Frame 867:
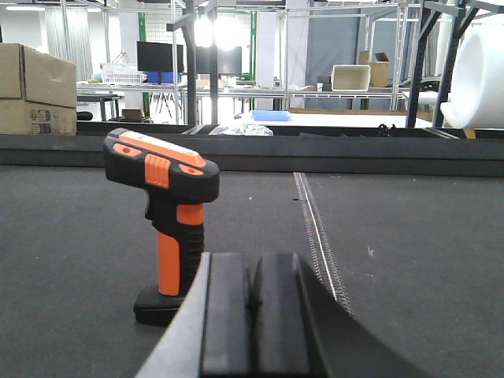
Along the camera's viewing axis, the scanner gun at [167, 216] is 36.0 centimeters out.
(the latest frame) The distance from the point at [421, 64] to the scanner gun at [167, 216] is 190.6 centimeters.
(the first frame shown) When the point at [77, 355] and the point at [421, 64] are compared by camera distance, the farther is the point at [421, 64].
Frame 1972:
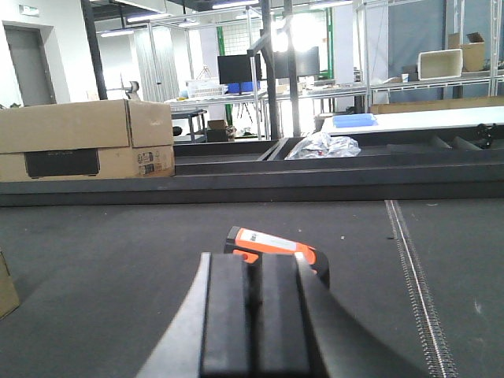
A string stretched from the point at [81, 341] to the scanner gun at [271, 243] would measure 33.7 centimeters.
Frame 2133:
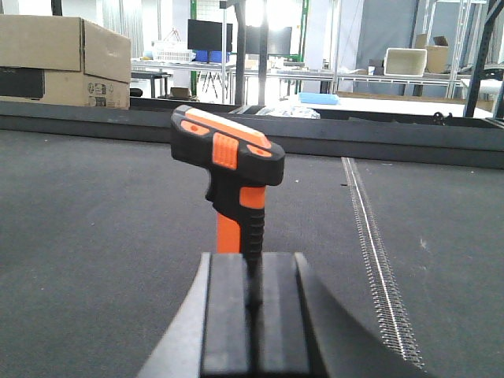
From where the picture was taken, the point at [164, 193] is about 65.5 centimeters away.
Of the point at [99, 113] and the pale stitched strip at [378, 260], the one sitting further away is the point at [99, 113].
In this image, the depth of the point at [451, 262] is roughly 47.5 centimeters.
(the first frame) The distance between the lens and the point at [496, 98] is 126.1 centimeters.
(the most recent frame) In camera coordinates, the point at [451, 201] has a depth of 67.3 centimeters.
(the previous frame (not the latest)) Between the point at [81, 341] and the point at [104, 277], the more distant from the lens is the point at [104, 277].
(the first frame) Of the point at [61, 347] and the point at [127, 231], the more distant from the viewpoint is the point at [127, 231].
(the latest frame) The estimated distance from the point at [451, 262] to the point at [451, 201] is 23.1 centimeters.
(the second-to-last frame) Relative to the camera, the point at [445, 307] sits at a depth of 53.0 centimeters.
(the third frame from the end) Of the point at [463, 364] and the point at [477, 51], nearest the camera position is the point at [463, 364].
